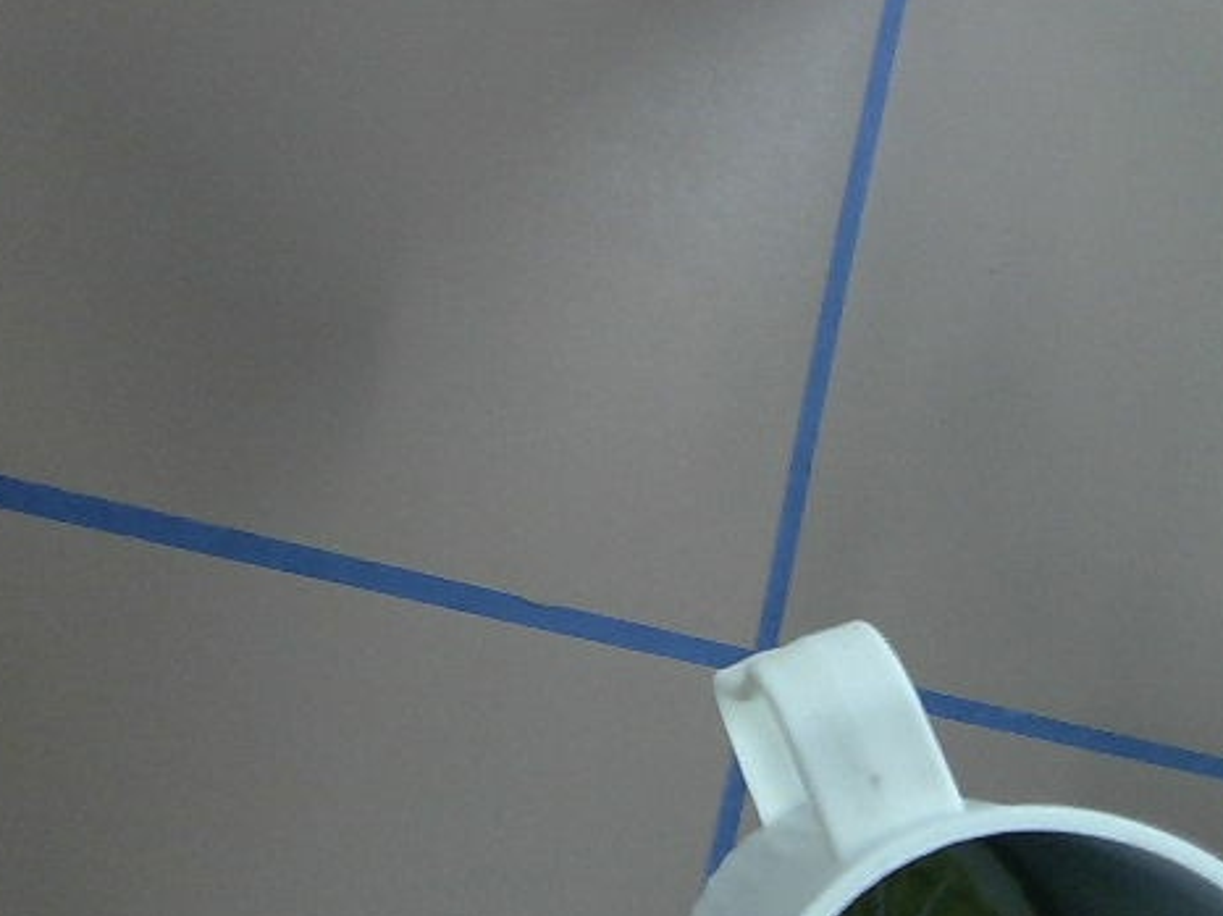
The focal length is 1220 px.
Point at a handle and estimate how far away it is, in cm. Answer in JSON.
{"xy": [822, 712], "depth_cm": 17.8}
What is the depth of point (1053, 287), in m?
0.539
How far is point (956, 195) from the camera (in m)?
0.521
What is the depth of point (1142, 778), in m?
0.548
